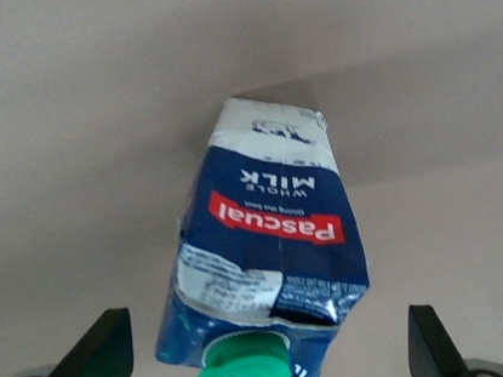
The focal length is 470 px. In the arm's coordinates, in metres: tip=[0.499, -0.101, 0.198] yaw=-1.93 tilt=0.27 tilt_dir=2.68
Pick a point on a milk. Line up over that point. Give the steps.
Milk: at (269, 239)
Where the gripper would land: (270, 311)
Offset right in the image ≈ -0.002 m
Offset up in the image ≈ 0.013 m
Image right, in the arm's axes = (cos(yaw), sin(yaw)) = (cos(-1.93), sin(-1.93)) = (-0.352, -0.936)
Image up, in the arm's axes = (-sin(yaw), cos(yaw)) = (0.936, -0.352)
Move = offset right * image right + offset up * image up = -0.002 * (-0.352, -0.936) + 0.013 * (0.936, -0.352) = (0.013, -0.003) m
Goal = tip + move = (0.499, -0.101) + (0.013, -0.003) = (0.512, -0.104) m
Length of the move = sqrt(0.013^2 + (-0.003)^2) = 0.013 m
Already lined up (within 0.02 m)? 0.013 < 0.02, so yes
